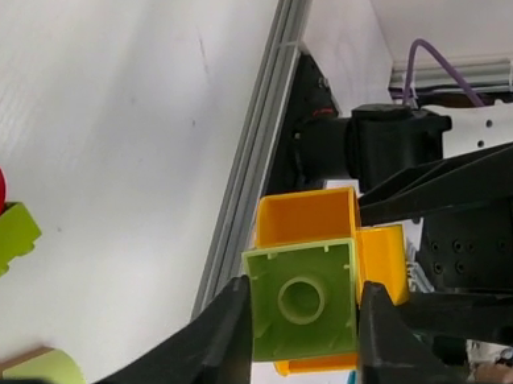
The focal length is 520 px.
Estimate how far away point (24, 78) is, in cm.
26.7
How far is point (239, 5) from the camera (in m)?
0.444
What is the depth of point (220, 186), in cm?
43.1
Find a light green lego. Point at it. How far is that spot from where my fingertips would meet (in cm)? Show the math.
Where the fingertips would meet: at (296, 295), depth ~ 14.9 cm
Light green lego: at (305, 281), depth ~ 14.5 cm
Ahead = object depth - fingertip depth = 14.5 - 14.9 = -0.4 cm
Right of the fingertips ~ 0.3 cm
Down from the fingertips ~ -0.4 cm
Total distance = sqrt(ahead**2 + right**2 + down**2) = sqrt((-0.4)**2 + 0.3**2 + (-0.4)**2) = 0.6 cm
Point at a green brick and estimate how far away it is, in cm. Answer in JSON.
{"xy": [8, 238], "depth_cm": 23.2}
